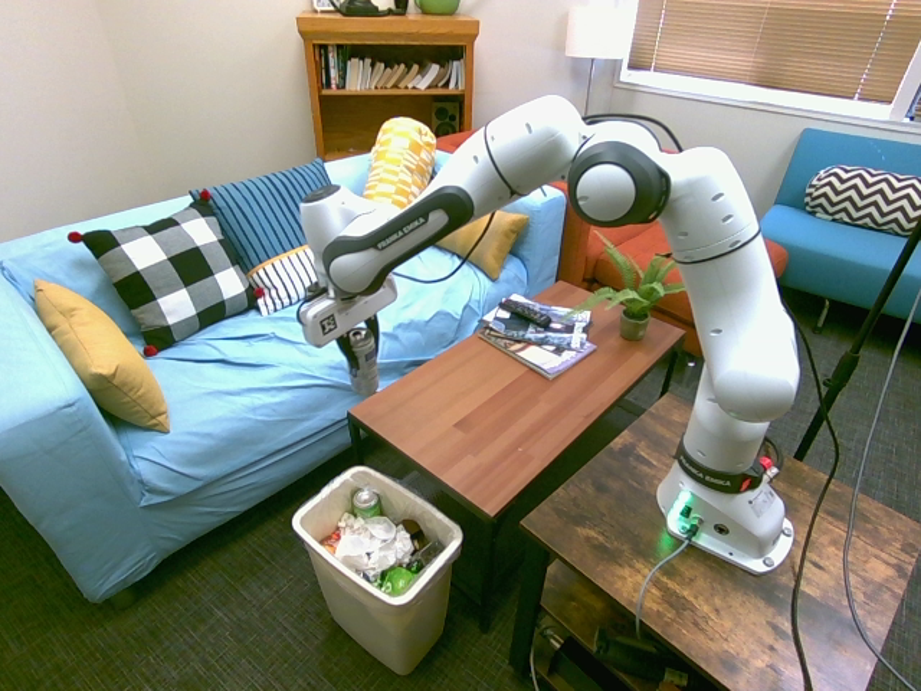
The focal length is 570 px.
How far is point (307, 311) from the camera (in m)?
0.994
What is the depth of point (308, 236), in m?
0.948
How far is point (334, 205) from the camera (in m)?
0.916
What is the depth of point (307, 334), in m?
1.021
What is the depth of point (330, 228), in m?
0.929
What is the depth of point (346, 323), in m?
1.050
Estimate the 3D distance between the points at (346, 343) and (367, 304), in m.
0.084
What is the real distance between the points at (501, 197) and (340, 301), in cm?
37.0
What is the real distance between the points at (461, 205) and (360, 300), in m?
0.347
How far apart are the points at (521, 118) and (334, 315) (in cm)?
48.2
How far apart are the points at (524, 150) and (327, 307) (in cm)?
45.1
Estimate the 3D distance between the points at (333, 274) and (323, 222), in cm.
10.9
